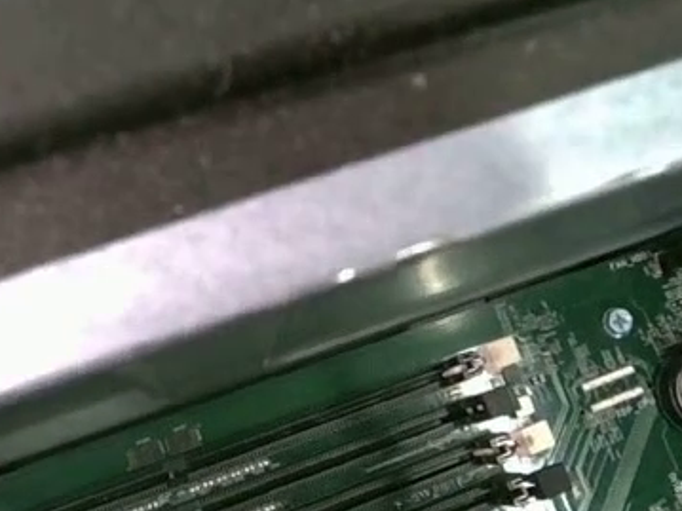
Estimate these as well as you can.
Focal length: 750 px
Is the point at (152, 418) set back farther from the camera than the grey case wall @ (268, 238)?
Yes.
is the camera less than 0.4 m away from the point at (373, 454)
Yes.
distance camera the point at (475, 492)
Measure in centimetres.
17.8 cm.
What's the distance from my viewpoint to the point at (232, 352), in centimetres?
14.3 cm.
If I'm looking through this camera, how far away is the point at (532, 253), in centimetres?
16.1 cm.
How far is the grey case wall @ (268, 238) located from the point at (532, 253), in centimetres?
13.3 cm.
